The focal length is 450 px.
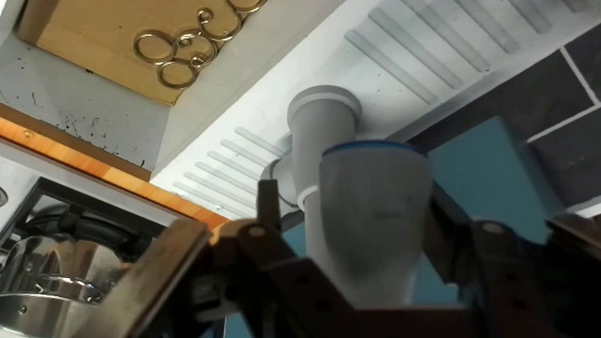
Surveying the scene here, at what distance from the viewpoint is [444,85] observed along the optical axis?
306 mm

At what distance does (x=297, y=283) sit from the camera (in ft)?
0.313

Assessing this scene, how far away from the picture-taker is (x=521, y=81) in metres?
0.291

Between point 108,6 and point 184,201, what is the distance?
18.2 centimetres

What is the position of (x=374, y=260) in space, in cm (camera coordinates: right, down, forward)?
(2.2, 2.8, 13.6)

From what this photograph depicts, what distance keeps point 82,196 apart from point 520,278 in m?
0.362

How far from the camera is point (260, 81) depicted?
0.988ft

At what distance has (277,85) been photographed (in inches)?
12.01

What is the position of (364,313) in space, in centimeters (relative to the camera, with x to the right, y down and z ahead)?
(1.3, 3.0, 9.5)

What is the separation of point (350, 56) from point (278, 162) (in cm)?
11.7

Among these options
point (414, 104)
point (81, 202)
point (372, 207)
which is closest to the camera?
point (372, 207)

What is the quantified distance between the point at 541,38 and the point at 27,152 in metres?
0.378

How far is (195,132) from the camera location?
0.355 metres

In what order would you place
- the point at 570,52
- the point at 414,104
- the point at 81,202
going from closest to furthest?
the point at 570,52 → the point at 414,104 → the point at 81,202

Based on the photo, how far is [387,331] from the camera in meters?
0.091

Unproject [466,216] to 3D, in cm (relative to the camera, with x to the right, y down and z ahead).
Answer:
(5.1, 1.5, 14.0)

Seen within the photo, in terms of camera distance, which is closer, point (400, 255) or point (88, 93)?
point (400, 255)

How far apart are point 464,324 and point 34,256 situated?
375 millimetres

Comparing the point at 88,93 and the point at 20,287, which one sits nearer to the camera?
the point at 20,287

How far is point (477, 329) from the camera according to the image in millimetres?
93

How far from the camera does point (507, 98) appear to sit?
0.955 ft

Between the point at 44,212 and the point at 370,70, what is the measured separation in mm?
309

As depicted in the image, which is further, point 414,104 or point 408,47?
point 414,104
